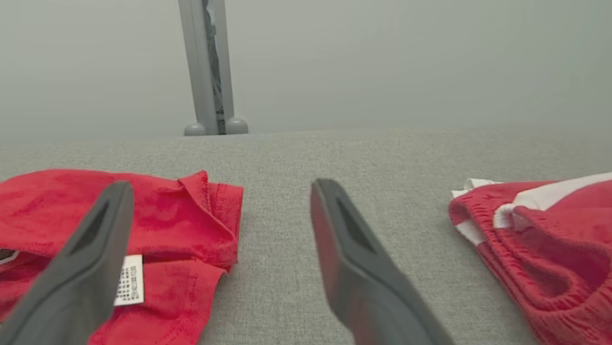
Prompt: how far away is pixel (x=574, y=286) from the camera in this shot
Use metres. Number only.
Response: 0.236

Prompt: Say whether pixel (x=476, y=215) sits closer to the lens than pixel (x=440, y=26) does.
Response: yes

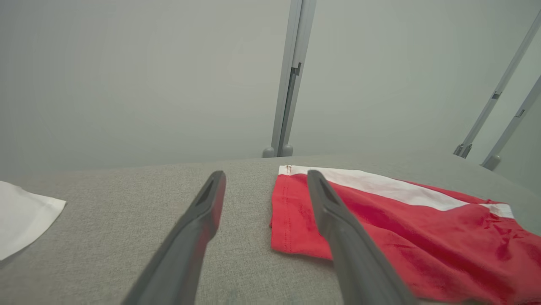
Prompt: how far away is the shorts at (x=401, y=220) from the camera in this shot
Use metres. Number only.
Response: 0.212

Prompt: Say whether pixel (x=345, y=266) sits closer to the lens than the grey post at (x=290, y=80) does.
Response: yes

